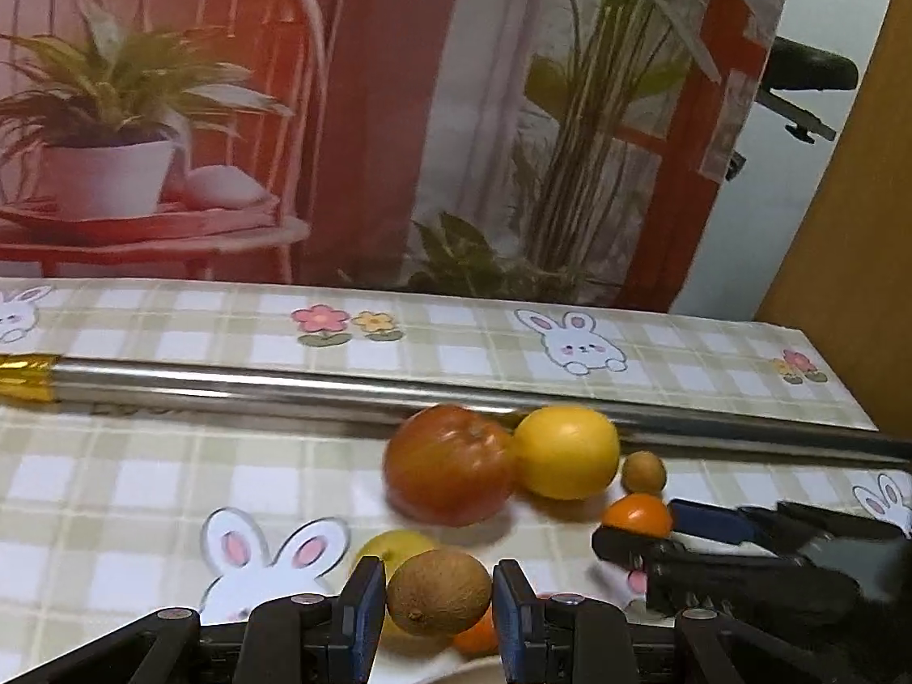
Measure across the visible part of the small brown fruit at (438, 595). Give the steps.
Actual size ≈ 2.2 cm
Edges: (438, 549), (438, 636)
Size in the image = 636 - 549 = 87 px
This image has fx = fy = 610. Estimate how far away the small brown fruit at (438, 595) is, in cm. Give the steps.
Depth = focal length * actual size / size in the image = 610 * 2.2 / 87 = 15.4 cm
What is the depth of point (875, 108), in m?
0.425
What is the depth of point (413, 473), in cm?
29.0
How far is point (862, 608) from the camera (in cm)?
18.0
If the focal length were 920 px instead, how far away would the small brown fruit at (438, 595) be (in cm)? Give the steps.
Depth = focal length * actual size / size in the image = 920 * 2.2 / 87 = 23.3 cm
